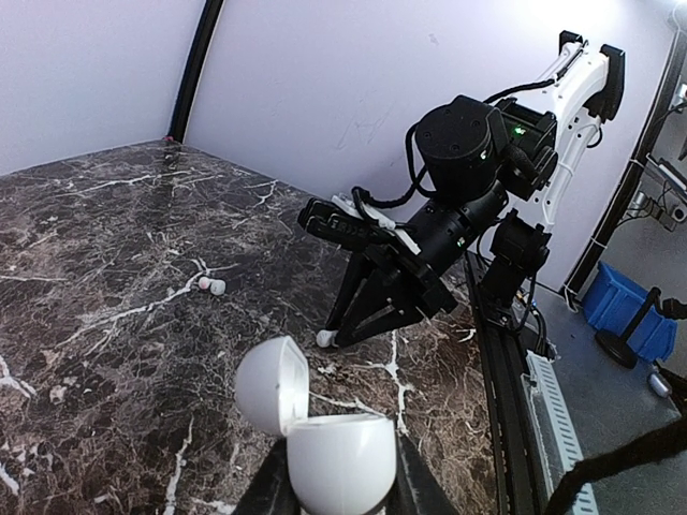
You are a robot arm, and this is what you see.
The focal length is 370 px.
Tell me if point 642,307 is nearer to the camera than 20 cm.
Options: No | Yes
No
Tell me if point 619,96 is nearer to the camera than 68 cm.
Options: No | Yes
Yes
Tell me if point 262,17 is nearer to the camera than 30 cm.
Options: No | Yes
No
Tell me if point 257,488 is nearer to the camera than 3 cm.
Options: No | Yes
No
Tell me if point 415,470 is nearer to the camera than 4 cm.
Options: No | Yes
No
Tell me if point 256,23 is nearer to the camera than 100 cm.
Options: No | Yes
Yes
